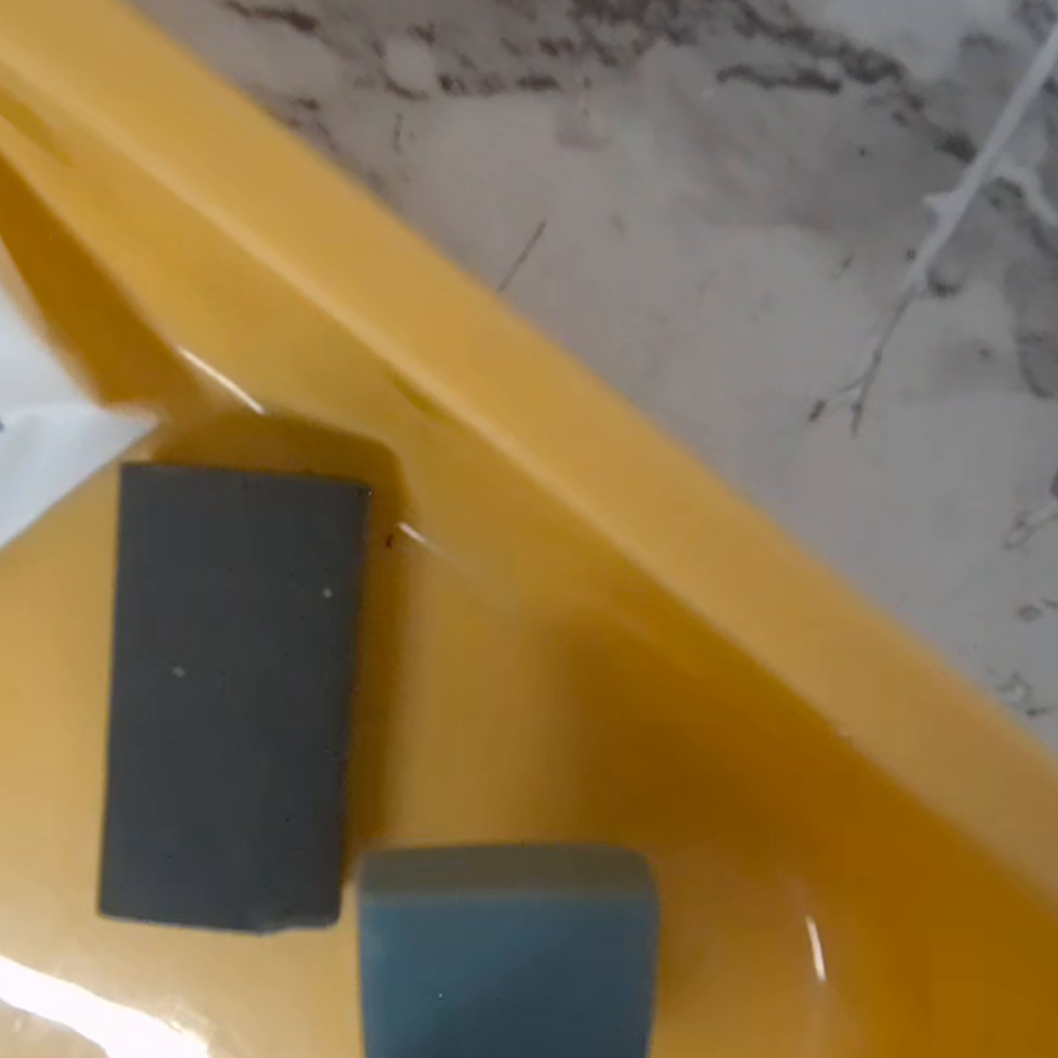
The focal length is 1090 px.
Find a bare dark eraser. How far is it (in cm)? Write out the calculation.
Pixel: (245, 549)
Edge pixels: (214, 927), (246, 471)
Size in pixels = √((246 - 214)² + (927 - 471)²) = 457 px
Actual size ≈ 4.4 cm
Depth = focal length × actual size / size in pixels = 1090 × 4.4 / 457 = 10.5 cm
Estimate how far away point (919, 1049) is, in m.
0.117
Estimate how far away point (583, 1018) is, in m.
0.088
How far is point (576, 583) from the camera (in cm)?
11.6
